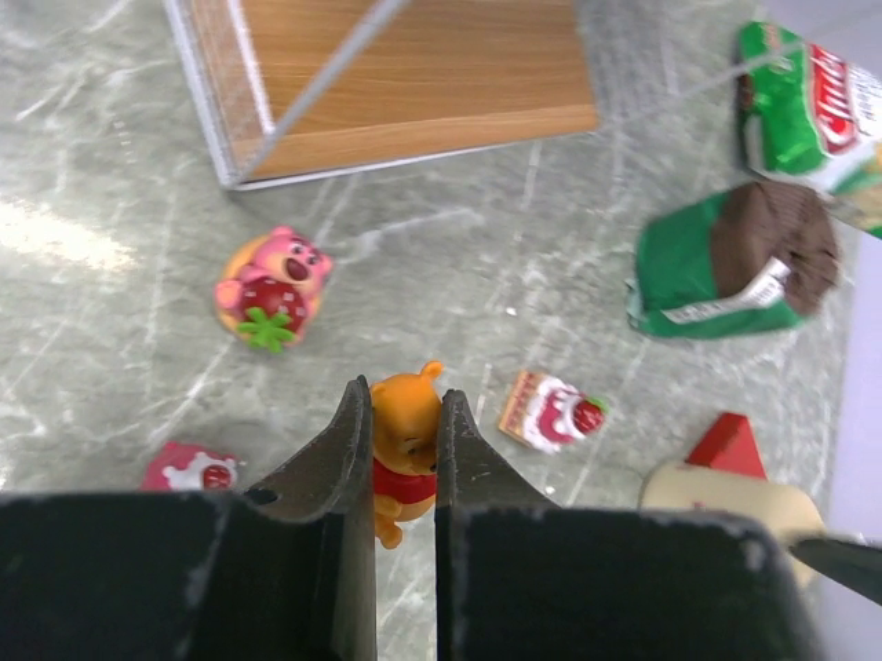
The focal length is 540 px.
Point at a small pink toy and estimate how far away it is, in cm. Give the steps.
Location: (182, 467)
Edges: (148, 466), (236, 466)
Apparent span = 236 − 148 = 88 px
Physical span ≈ 4.1 cm
Depth = focal length × physical span ÷ apparent span = 540 × 4.1 ÷ 88 = 25.2 cm
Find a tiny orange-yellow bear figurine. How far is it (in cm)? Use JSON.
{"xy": [405, 398], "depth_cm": 13.1}
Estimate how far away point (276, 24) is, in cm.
29.0
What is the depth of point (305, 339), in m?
0.31
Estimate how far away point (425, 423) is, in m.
0.11
